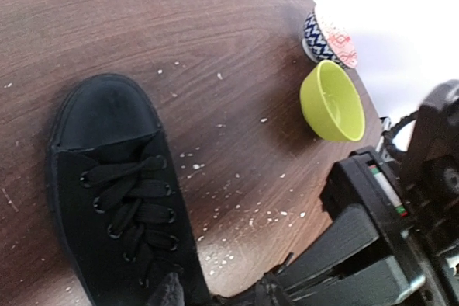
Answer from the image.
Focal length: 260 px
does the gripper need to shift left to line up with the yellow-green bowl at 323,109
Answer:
No.
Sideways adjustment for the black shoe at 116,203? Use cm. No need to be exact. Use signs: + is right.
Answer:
-6
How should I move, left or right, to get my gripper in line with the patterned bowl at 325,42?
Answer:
right
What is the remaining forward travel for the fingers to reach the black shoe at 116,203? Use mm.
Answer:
48
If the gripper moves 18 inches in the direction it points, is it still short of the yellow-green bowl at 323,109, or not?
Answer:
No.
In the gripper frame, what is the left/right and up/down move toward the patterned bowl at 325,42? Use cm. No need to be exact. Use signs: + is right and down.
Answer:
[15, -9]
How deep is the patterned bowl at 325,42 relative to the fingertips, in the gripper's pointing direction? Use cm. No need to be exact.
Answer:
29
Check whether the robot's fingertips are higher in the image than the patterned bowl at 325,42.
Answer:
No.
